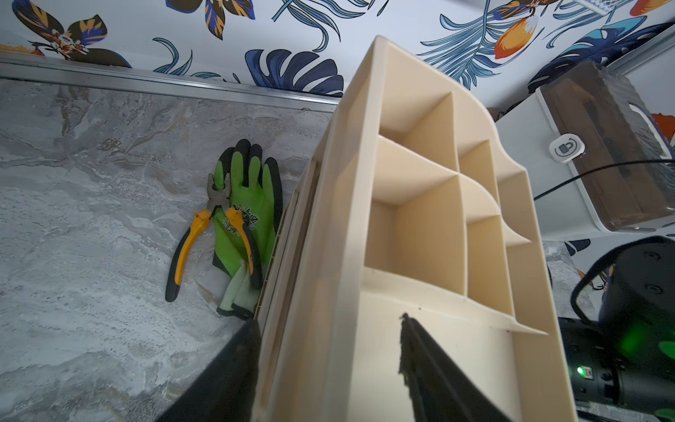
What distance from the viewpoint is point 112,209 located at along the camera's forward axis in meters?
0.292

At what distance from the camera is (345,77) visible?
1.589ft

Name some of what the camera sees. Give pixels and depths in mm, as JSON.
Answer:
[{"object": "green work glove", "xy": [252, 224], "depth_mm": 334}]

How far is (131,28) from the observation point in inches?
13.11

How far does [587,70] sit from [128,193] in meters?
0.850

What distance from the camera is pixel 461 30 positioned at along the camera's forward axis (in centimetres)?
42.8

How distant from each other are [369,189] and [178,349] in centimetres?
31.1

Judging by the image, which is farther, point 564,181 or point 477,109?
point 564,181

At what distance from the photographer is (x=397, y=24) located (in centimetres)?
39.8

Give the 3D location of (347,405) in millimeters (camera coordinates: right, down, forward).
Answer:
(4, 55, 67)

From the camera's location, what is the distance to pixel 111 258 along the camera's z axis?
276mm

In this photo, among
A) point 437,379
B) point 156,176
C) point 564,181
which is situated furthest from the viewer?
point 564,181

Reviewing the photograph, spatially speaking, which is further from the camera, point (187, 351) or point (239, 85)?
point (239, 85)

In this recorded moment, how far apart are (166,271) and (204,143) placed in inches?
7.04

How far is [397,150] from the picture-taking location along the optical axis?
0.114 meters

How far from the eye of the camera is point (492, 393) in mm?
139

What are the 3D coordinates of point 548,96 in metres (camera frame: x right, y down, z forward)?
(0.490, -0.219, 0.533)
